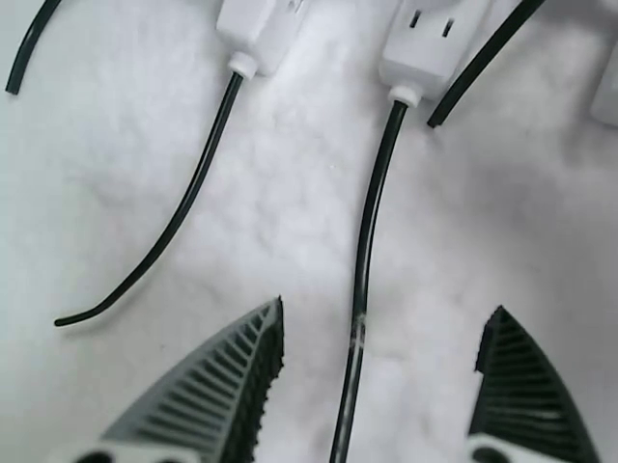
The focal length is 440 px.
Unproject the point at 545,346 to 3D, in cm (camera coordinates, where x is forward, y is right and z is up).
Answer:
(14.1, 7.8, -3.8)

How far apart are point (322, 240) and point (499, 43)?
8.3 centimetres

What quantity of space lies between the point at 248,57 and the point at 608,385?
158mm

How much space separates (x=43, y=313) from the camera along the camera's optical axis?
0.575 feet

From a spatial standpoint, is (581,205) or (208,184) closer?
(581,205)

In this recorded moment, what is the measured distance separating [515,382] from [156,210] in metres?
0.133

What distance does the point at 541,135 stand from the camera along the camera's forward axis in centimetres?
14.6

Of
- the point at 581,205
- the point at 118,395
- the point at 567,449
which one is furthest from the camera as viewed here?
the point at 118,395

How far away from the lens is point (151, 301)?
16.7cm

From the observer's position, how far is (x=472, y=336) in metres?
0.145

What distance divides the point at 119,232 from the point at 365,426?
0.116 metres

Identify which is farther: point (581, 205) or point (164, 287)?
point (164, 287)

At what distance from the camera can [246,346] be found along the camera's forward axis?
104 mm

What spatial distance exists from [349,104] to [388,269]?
0.200 ft

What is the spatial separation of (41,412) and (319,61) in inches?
6.78

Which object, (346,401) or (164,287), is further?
(164,287)

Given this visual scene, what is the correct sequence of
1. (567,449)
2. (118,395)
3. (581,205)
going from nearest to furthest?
(567,449) → (581,205) → (118,395)

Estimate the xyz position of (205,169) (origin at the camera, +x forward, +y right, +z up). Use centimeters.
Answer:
(15.9, -3.4, 2.1)

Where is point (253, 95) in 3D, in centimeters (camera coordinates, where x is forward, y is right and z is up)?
(16.7, -1.8, 5.0)

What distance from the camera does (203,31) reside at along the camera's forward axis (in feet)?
0.576

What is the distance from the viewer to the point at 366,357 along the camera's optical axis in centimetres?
15.0

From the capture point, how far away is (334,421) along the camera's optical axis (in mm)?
150

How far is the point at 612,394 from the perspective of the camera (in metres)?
0.136
